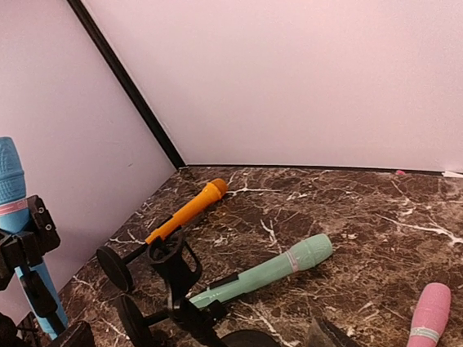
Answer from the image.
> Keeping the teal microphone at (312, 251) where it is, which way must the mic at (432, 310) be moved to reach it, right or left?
left
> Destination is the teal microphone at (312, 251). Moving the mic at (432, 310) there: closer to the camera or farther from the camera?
farther
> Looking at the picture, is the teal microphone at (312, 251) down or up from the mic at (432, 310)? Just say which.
up
